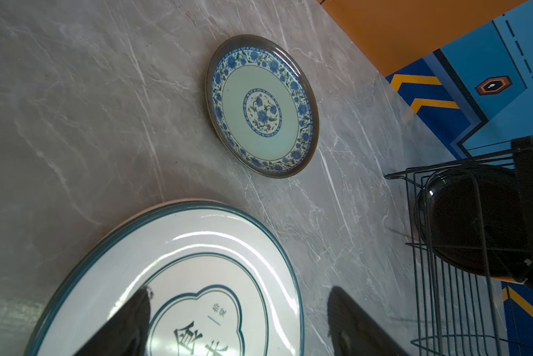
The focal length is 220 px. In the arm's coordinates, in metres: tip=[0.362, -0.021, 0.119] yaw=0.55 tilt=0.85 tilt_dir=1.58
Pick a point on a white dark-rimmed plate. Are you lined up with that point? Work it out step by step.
White dark-rimmed plate: at (211, 263)
Where the gripper would land if it went straight down: (182, 274)
Offset right in the image ≈ 0.021 m
Offset up in the image ≈ 0.004 m
Image right, in the arm's axes = (cos(yaw), sin(yaw)) = (cos(0.55), sin(0.55)) = (0.853, 0.523)
Image up, in the arm's axes = (-sin(yaw), cos(yaw)) = (-0.523, 0.853)
Move = offset right × image right + offset up × image up = 0.021 × (0.853, 0.523) + 0.004 × (-0.523, 0.853) = (0.016, 0.014) m
Target = tip + move = (0.362, -0.021) + (0.016, 0.014) = (0.378, -0.007) m
Distance to move = √(0.016² + 0.014²) = 0.021 m
Lined up (within 0.02 m)? 0.021 ≥ 0.02, so no
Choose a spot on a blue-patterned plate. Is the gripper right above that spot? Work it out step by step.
Blue-patterned plate: at (262, 107)
Where the gripper would land if it went straight down: (182, 274)
Offset right in the image ≈ 0.093 m
Offset up in the image ≈ 0.158 m
Image right, in the arm's axes = (cos(yaw), sin(yaw)) = (cos(0.55), sin(0.55)) = (0.853, 0.523)
Image up, in the arm's axes = (-sin(yaw), cos(yaw)) = (-0.523, 0.853)
Move = offset right × image right + offset up × image up = 0.093 × (0.853, 0.523) + 0.158 × (-0.523, 0.853) = (-0.003, 0.183) m
Target = tip + move = (0.362, -0.021) + (-0.003, 0.183) = (0.359, 0.162) m
Distance to move = √((-0.003)² + 0.183²) = 0.183 m
Lined up (within 0.02 m)? 0.183 ≥ 0.02, so no
